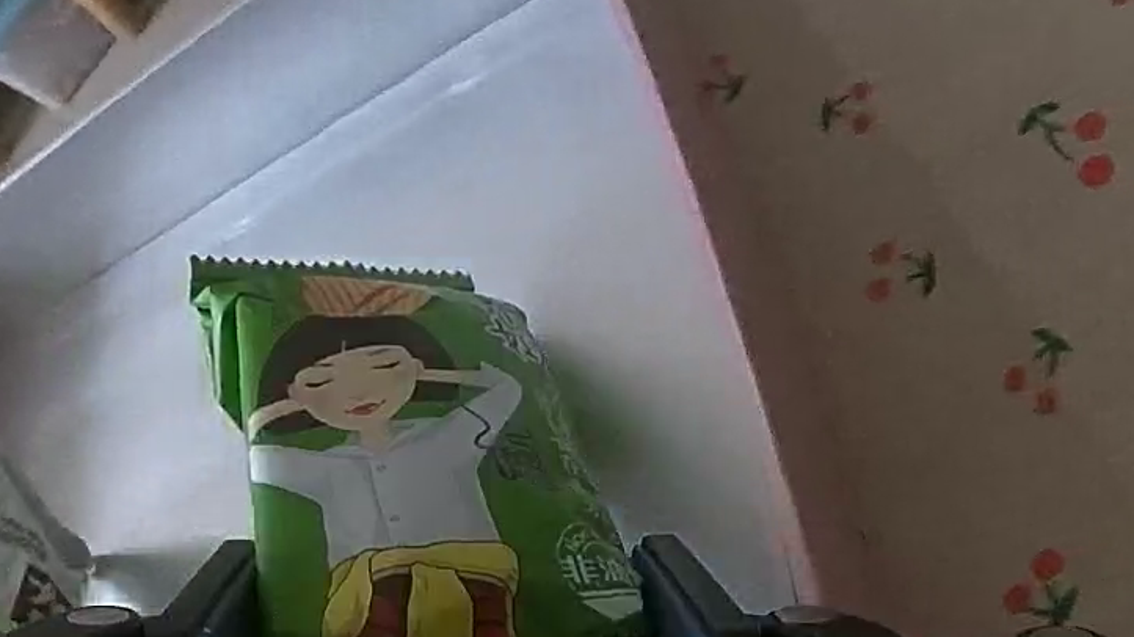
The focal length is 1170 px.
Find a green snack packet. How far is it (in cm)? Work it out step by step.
Position in the image: (433, 534)
Opposite edges: (253, 542), (601, 502)
Size in the image = sqrt((601 - 253)**2 + (542 - 502)**2) = 350 px
True size ~ 4.1 cm
Distance = focal length * true size / size in the image = 1170 * 4.1 / 350 = 13.7 cm
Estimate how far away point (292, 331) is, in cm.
15.5
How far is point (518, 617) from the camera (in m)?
0.123
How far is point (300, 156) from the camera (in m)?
0.281
